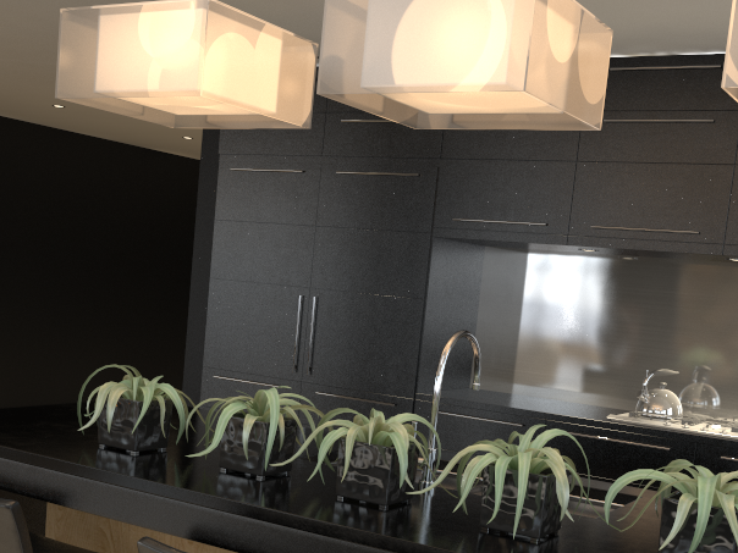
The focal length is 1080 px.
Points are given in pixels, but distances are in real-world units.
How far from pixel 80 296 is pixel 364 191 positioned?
5.38m

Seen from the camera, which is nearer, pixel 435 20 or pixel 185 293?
pixel 435 20

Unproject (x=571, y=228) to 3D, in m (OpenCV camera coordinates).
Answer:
(0.96, -0.22, 5.32)

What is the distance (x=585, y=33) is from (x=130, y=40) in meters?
1.22

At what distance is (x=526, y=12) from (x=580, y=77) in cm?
35

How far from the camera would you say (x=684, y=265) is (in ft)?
18.8

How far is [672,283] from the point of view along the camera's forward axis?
18.9 feet

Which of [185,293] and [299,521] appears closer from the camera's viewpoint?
[299,521]

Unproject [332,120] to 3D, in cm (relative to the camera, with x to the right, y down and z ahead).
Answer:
(-20, -84, 600)

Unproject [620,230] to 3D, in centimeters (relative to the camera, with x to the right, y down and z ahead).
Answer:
(117, -21, 521)

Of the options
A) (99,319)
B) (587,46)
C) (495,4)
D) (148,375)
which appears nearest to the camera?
(495,4)

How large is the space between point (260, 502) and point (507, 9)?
48.6 inches

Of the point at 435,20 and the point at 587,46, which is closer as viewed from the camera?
the point at 435,20

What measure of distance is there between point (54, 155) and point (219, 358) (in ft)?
14.9

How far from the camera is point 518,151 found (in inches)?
216

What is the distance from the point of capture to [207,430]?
112 inches

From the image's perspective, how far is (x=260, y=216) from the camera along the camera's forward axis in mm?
6206

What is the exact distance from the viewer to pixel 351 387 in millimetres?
5863

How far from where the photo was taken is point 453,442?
555cm

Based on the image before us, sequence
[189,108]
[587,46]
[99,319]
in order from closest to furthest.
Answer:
[587,46] → [189,108] → [99,319]

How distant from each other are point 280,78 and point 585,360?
3.26 metres

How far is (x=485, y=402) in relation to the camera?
218 inches

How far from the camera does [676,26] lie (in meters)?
4.65
